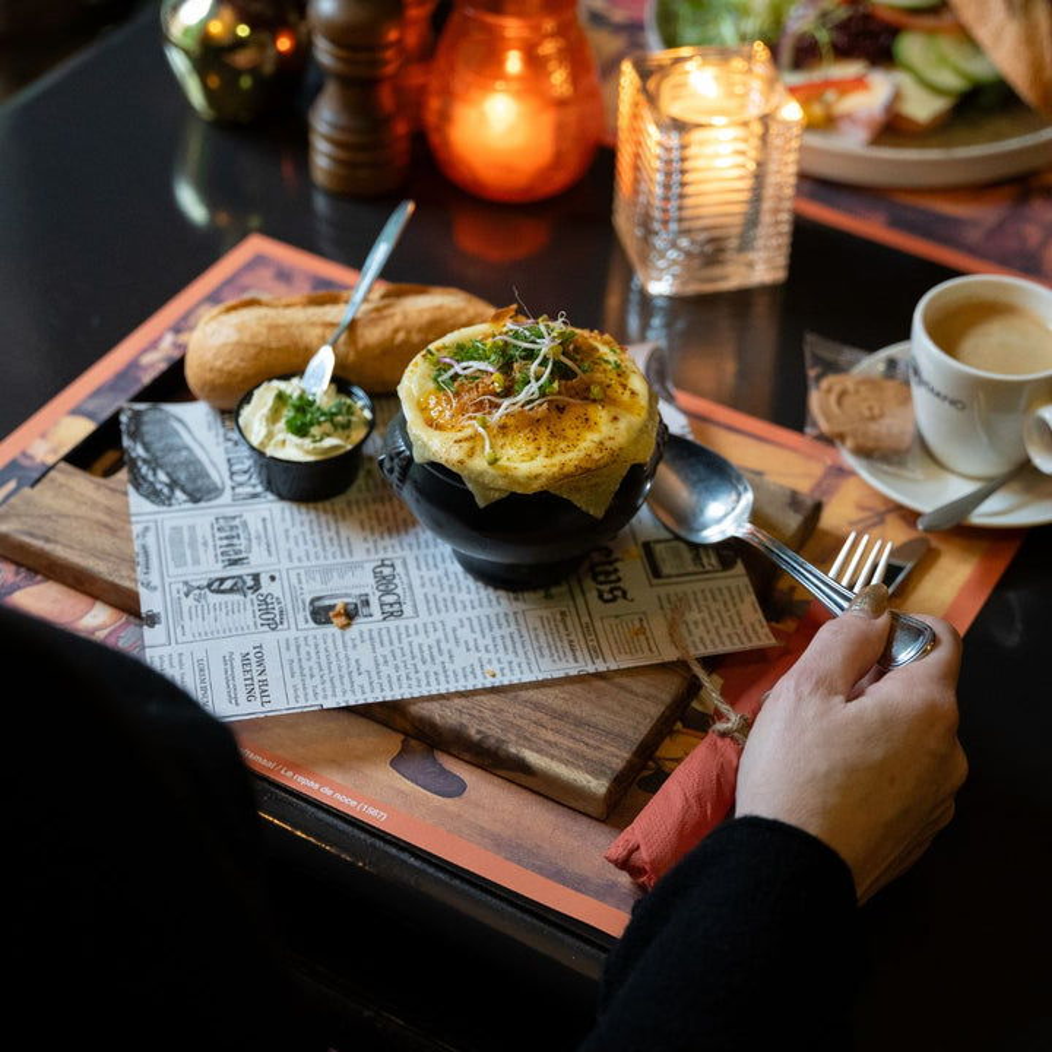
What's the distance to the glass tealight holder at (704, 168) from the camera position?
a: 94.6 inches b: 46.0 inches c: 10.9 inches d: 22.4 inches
b
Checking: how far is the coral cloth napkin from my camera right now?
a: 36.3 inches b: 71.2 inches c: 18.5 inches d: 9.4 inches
a
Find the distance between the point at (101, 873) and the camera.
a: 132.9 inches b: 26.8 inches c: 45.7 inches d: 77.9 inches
b
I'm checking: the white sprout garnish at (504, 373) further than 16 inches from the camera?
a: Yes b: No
a
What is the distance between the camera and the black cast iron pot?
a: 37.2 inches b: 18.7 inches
a
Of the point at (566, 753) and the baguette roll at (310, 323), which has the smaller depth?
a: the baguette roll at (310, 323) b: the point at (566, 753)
b
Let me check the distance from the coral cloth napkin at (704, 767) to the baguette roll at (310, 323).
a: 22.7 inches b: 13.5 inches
b
